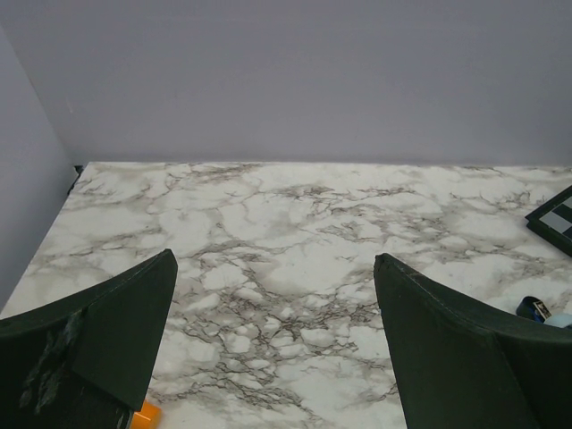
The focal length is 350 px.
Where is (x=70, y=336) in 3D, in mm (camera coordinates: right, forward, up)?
(-49, 77, -26)

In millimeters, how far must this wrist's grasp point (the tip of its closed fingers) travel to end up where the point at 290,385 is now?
278

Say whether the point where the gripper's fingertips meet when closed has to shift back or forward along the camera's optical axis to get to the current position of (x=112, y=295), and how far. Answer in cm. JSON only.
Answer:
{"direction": "back", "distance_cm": 5.3}

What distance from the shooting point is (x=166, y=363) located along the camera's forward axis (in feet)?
1.271

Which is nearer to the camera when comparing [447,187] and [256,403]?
[256,403]

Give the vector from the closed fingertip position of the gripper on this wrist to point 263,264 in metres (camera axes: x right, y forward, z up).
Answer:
(-0.029, 0.338, -0.044)

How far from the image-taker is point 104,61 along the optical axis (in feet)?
1.702

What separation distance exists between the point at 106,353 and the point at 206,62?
0.518 m

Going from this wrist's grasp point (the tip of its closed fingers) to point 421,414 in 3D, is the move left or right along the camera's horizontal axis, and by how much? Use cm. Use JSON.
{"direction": "right", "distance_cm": 4.4}

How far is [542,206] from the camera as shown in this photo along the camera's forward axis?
56.5cm

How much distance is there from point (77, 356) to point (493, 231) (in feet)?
1.973

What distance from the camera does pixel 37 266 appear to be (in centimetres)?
46.9

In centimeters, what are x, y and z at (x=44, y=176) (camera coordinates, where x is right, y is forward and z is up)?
(-39.3, 55.8, 6.8)

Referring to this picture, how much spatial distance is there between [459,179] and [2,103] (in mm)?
731

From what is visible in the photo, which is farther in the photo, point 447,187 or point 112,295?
point 447,187

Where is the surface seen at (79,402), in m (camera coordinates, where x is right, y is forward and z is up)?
(-0.049, 0.081, -0.043)

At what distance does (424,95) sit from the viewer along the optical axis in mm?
575

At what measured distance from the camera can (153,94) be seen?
0.557m

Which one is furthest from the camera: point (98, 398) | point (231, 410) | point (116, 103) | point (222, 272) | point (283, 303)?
point (116, 103)

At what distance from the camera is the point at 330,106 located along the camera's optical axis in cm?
58.4

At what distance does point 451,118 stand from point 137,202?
0.550 m

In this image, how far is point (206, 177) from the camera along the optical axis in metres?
0.612

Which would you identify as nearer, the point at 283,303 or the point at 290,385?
the point at 290,385

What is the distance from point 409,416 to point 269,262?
0.388 metres

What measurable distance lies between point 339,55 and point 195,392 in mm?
491

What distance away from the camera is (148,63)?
52.5 centimetres

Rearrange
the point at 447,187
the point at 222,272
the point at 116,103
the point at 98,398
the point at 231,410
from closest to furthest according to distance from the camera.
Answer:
the point at 98,398 → the point at 231,410 → the point at 222,272 → the point at 116,103 → the point at 447,187
